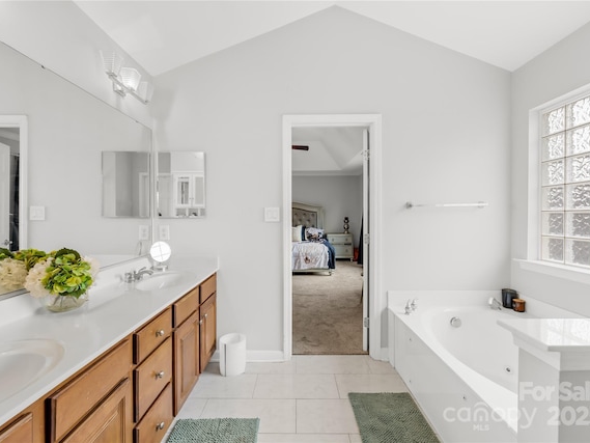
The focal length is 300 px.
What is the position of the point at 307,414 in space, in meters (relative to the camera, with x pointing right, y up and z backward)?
(0.08, -1.19, -1.83)

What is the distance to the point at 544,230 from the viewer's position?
2.26 meters

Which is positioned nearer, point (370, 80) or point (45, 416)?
point (45, 416)

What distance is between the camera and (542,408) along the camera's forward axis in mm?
796

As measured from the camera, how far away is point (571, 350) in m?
0.74

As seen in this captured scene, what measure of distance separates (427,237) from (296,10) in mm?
2083

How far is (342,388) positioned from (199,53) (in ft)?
9.10

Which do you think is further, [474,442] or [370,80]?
[370,80]

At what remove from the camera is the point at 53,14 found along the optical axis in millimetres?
1503

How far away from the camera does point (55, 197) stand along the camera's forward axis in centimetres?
144

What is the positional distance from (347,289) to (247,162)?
3.09m

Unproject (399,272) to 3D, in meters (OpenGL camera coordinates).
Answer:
(0.87, -0.42, -2.47)

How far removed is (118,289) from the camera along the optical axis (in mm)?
1714

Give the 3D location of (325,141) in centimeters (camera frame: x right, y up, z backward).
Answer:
(63, 168, -624)

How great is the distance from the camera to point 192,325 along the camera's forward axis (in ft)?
6.17

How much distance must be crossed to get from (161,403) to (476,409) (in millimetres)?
1510

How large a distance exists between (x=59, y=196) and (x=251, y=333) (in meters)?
1.68

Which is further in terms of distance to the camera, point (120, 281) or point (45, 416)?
point (120, 281)

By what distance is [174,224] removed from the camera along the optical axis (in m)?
2.46

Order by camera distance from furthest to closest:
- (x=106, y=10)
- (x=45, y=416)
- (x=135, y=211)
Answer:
(x=135, y=211) → (x=106, y=10) → (x=45, y=416)

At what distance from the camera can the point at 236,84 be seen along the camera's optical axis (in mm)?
2440

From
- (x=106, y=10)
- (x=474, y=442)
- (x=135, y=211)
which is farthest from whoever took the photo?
(x=135, y=211)

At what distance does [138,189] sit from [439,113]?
2.48 m
